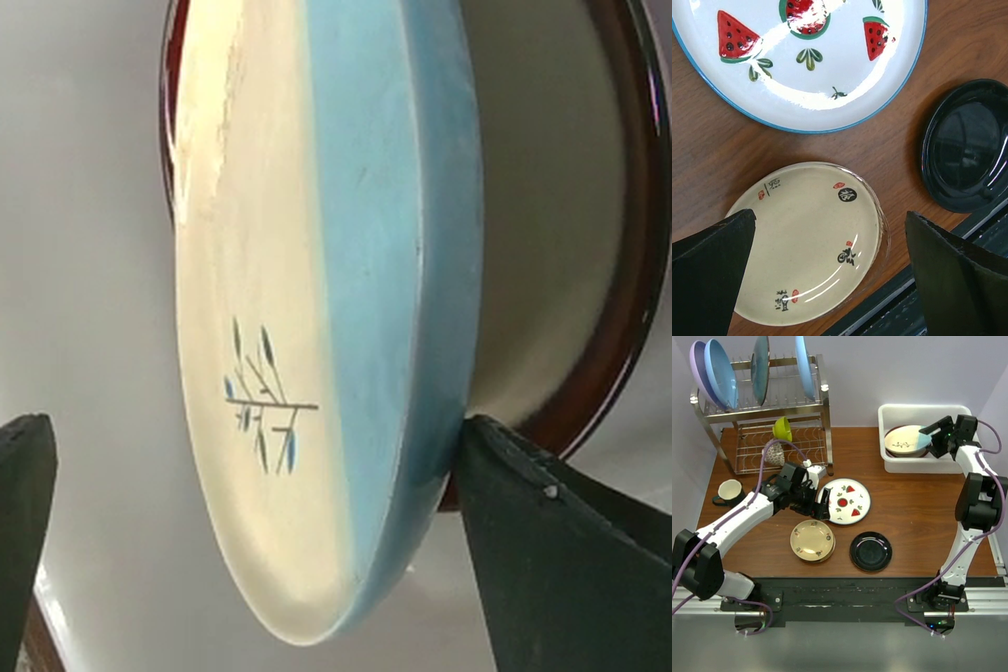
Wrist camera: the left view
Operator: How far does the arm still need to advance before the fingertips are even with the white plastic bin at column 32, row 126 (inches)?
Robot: 6.9 inches
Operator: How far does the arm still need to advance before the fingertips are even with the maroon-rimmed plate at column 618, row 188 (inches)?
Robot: 2.3 inches
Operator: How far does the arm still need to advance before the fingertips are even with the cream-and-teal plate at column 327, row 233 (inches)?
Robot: 1.6 inches
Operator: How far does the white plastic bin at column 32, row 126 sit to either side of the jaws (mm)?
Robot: left: 84 millimeters
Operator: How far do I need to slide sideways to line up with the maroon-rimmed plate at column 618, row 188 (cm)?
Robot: right: 8.1 centimeters
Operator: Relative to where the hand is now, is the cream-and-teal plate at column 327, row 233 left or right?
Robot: right
